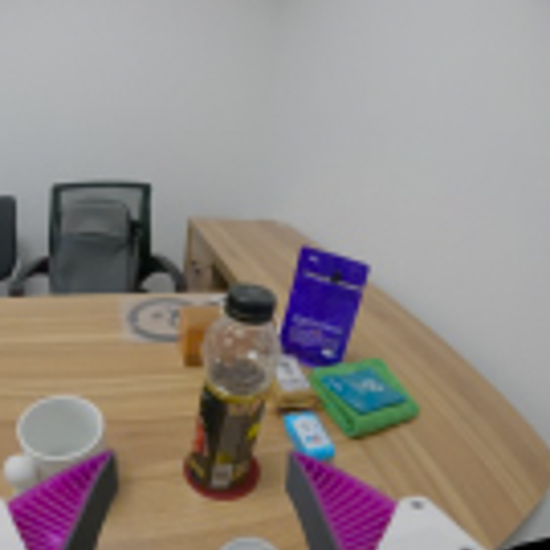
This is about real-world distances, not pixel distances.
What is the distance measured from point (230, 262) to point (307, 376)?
560mm

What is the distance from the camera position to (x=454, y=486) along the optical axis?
1.303 feet

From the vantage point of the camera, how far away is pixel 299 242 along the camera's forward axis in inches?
56.98

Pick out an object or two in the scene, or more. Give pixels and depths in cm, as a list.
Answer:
- upright purple box (327, 299): 60.8 cm
- bottle (234, 409): 29.0 cm
- white cup (59, 429): 29.9 cm
- teal box (364, 393): 52.0 cm

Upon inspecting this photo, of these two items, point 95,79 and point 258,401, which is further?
point 95,79

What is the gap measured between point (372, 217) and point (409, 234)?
0.18 m

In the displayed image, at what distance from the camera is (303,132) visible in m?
1.55

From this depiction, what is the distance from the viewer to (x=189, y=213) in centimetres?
184.5

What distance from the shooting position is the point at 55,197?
1226 mm

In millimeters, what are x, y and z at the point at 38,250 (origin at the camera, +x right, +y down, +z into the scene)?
(-1202, -166, 1551)

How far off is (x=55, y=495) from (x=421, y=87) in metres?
1.19

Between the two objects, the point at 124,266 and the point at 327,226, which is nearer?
the point at 124,266

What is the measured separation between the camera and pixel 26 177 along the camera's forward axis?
1.40 metres

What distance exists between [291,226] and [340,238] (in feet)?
1.26

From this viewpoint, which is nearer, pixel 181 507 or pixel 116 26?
pixel 181 507

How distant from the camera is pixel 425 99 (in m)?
0.91

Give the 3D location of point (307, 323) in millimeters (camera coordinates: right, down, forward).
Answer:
(58, 83, 615)

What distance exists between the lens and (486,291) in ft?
2.57
